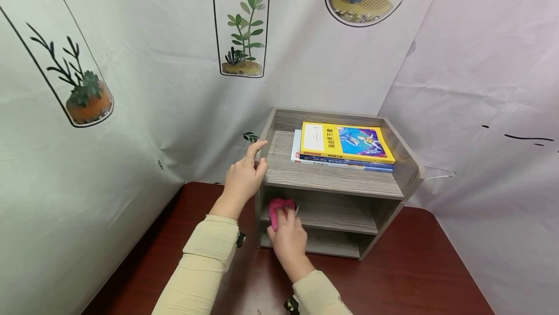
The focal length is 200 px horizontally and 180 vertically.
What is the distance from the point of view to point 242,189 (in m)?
0.36

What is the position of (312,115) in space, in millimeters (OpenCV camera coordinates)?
(81, -132, 562)

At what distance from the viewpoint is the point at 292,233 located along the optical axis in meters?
0.43

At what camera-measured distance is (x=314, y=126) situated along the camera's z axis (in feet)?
1.86

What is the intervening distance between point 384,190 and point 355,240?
0.961 feet

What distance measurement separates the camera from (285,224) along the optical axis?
43.9 cm

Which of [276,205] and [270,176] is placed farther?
[276,205]

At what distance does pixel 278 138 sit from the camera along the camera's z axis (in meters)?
0.58

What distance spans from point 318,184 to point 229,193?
183 millimetres

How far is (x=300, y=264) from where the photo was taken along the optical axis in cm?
39.6

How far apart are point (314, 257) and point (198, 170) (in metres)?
0.53

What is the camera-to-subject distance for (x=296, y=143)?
534mm

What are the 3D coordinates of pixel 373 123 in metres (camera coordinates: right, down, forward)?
(0.254, -0.109, 0.567)

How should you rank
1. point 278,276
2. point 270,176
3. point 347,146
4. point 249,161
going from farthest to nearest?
point 278,276
point 347,146
point 270,176
point 249,161

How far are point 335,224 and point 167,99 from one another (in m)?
0.57

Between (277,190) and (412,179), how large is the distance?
1.105 feet

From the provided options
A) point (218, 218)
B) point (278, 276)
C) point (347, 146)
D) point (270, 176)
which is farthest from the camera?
point (278, 276)

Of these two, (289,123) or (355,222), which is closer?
(355,222)

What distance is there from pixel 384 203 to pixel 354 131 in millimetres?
222

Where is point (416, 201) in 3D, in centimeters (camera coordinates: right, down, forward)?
(50.3, 18.1, 76.2)

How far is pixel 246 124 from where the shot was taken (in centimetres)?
61.8

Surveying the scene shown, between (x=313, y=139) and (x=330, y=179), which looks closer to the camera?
(x=330, y=179)

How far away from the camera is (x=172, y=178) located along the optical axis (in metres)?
0.66
